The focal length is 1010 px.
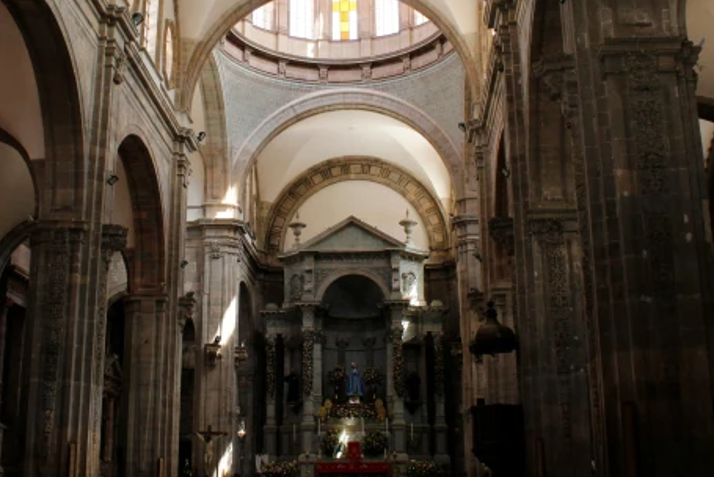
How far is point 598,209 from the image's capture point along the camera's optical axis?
1056cm

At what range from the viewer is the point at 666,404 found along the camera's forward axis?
9802 mm

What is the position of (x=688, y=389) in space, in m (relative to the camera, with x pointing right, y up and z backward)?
(3.13, -1.43, -9.83)

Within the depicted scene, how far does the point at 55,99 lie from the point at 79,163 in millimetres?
1190

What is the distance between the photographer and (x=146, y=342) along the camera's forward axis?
2262 centimetres

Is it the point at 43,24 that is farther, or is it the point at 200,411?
the point at 200,411

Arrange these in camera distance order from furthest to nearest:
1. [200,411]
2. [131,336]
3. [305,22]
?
[305,22] > [200,411] > [131,336]

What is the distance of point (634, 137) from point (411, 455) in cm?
2694

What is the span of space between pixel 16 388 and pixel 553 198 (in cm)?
1827

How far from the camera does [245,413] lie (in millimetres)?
36421

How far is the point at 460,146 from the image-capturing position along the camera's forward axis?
3341 centimetres

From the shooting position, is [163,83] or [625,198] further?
[163,83]

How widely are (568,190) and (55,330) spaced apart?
8844 mm

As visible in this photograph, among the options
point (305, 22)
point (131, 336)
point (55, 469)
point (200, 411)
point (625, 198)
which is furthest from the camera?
point (305, 22)

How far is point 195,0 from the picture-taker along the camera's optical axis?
25291 millimetres

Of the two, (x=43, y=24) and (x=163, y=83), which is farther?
(x=163, y=83)

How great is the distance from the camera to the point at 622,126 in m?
10.5

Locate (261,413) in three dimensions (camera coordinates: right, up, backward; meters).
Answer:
(-3.62, -6.58, -38.27)

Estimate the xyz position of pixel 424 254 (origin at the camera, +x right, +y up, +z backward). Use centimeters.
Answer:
(252, -61, -3828)

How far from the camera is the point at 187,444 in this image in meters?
35.2

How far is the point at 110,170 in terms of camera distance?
60.9 ft

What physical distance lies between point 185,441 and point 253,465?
2.60 meters

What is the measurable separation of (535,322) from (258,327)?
23.6 meters
